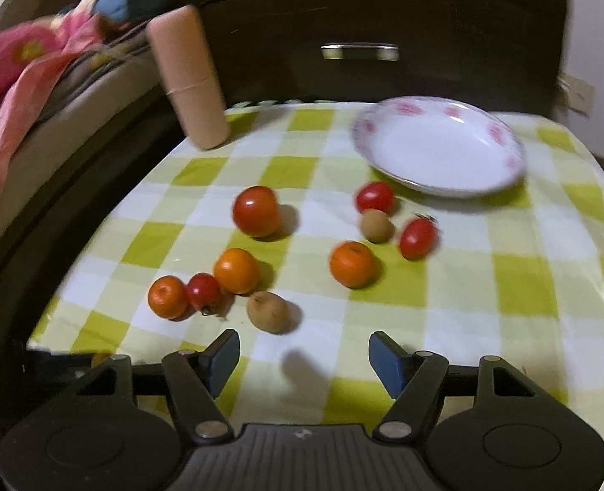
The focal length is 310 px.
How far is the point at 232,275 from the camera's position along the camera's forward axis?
0.722ft

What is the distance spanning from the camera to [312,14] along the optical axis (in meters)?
0.331

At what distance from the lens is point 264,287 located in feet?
0.778

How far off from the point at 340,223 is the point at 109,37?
0.446 metres

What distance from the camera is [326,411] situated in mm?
169

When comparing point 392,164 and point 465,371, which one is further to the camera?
point 392,164

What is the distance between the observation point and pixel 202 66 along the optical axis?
30.6 cm

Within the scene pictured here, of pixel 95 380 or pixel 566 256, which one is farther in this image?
pixel 566 256

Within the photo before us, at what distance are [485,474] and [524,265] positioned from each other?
22.9cm

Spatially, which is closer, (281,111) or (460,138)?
(460,138)

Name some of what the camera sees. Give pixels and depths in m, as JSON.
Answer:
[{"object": "brown fruit", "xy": [268, 310], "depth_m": 0.196}, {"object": "metal handle", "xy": [359, 52], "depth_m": 0.341}]

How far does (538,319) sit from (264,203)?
0.232 metres

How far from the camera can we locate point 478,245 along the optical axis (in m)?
0.230

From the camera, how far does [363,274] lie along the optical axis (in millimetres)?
213

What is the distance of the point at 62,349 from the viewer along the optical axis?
21.3 cm

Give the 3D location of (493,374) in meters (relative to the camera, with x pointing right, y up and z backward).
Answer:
(0.054, -0.036, -0.071)

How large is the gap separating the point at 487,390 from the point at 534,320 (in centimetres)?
16.8

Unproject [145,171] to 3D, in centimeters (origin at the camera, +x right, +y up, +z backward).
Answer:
(-22.0, 10.8, -39.5)
